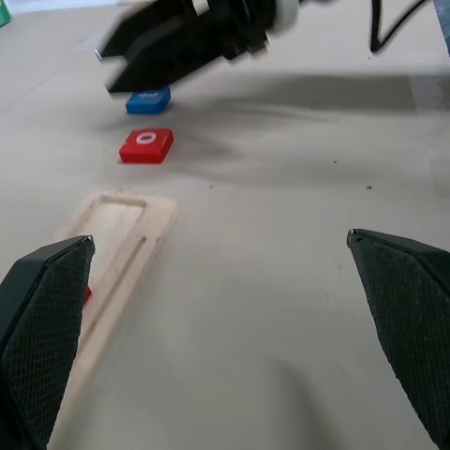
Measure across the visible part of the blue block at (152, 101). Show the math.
Physical size ≈ 3.6 cm
Opposite edges: (126, 107), (171, 98)
Size in the image = √((171 − 126)² + (107 − 98)²) = 46 px
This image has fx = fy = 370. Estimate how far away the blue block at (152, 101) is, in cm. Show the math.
Depth = focal length × physical size / size in the image = 370 × 3.6 / 46 = 29.0 cm
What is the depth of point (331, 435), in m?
0.113
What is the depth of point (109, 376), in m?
0.142
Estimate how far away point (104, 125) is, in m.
0.292
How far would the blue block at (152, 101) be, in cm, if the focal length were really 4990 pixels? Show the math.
Depth = focal length × physical size / size in the image = 4990 × 3.6 / 46 = 390.5 cm
